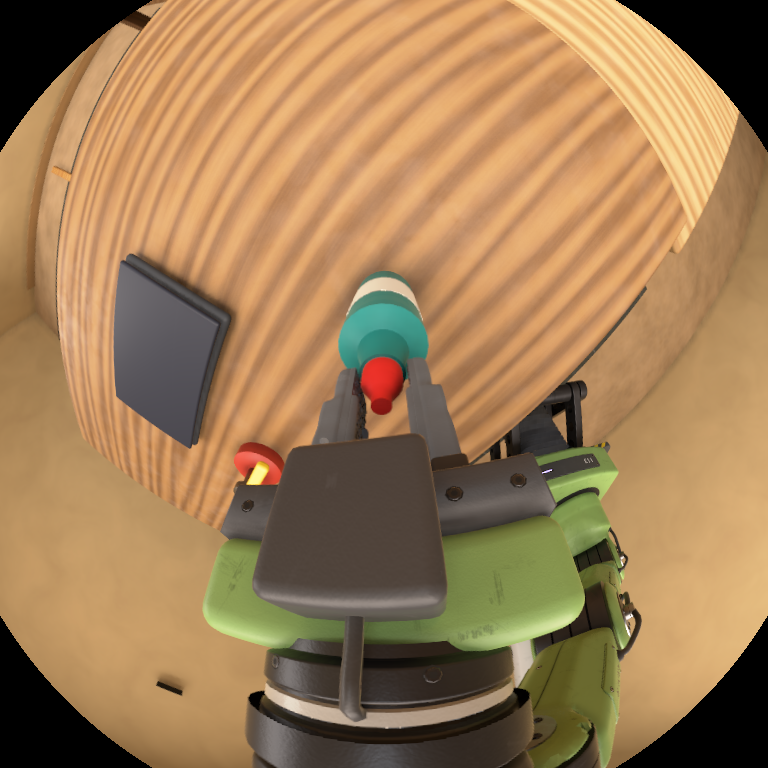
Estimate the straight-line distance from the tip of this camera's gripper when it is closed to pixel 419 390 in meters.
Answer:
0.041

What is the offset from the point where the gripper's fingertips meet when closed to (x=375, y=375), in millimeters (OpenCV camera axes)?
(-5, -4, -27)

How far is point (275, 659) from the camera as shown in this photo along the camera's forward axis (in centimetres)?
3.1

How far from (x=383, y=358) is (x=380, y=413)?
30 millimetres

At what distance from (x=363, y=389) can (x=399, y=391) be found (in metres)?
0.018

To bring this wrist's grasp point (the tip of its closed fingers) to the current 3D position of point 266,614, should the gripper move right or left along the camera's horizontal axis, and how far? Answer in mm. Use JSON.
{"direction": "left", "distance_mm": 28}

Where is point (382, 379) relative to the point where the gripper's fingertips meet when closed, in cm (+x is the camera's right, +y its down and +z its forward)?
(-0.2, -0.2, -2.9)

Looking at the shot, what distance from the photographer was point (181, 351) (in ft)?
0.907

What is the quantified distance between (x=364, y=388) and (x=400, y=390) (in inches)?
0.72

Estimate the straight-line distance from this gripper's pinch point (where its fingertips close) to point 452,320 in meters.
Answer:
0.171

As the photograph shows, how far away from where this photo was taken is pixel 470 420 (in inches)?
14.77

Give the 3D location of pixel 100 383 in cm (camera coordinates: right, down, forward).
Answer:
(-60.7, -0.1, 34.9)

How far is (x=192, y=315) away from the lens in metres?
0.251

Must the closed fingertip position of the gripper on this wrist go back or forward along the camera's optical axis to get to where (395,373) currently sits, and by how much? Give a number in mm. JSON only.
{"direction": "back", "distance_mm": 25}

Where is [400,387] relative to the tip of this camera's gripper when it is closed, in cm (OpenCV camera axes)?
(0.7, 0.2, -2.3)

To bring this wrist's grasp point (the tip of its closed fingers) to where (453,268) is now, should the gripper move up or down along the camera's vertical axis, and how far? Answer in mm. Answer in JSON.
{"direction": "up", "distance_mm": 121}

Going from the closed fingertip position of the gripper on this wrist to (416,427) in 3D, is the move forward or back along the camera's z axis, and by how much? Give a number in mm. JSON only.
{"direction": "back", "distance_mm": 56}

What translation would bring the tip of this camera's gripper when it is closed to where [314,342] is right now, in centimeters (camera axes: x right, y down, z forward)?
(-8.3, -4.9, 15.3)

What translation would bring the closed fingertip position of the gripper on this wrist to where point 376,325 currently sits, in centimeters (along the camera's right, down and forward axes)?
(-0.6, -3.5, 0.2)

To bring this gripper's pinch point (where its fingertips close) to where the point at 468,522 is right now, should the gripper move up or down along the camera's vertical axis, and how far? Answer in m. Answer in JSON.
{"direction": "down", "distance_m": 0.033}
